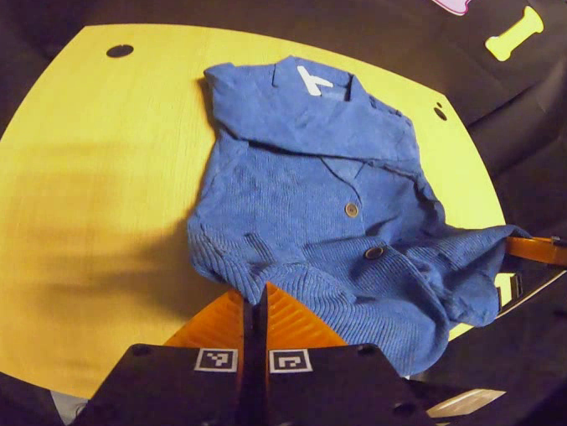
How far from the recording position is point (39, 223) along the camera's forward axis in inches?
8.64

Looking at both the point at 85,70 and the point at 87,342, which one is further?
the point at 85,70

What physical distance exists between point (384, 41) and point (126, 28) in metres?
0.601

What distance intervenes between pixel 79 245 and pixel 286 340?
0.869ft

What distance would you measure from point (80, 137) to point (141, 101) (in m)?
0.115

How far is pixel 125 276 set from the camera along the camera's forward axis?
0.244 meters

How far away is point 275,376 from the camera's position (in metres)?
0.068

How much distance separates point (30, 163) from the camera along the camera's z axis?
0.780 ft

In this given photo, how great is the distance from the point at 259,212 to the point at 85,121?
0.983 feet

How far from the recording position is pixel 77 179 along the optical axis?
0.257 metres

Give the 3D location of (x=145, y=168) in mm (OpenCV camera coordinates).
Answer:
(-170, -60, 295)

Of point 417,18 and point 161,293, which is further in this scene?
point 417,18

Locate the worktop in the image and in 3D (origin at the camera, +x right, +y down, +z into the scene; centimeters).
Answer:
[87, 206], at (-22.6, -0.5, 25.1)

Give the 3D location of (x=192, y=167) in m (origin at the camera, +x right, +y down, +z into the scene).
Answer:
(-0.113, -0.064, 0.315)

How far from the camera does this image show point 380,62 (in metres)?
0.572

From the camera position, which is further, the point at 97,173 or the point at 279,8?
the point at 279,8

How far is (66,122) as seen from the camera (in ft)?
0.921

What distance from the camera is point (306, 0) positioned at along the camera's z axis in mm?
372
